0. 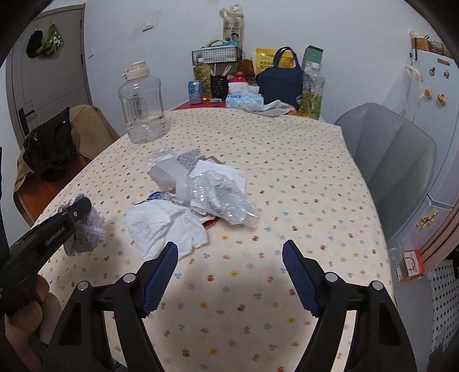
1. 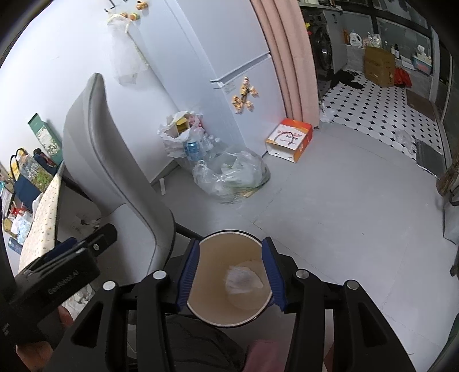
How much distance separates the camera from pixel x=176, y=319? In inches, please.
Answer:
12.0
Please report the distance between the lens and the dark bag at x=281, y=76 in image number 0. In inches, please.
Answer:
22.6
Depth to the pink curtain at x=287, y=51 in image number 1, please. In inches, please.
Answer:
26.2
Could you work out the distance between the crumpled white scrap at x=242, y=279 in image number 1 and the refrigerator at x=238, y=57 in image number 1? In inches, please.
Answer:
36.8
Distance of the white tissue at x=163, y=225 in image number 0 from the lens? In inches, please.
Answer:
7.2
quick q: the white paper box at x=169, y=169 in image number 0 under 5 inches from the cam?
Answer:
Nope
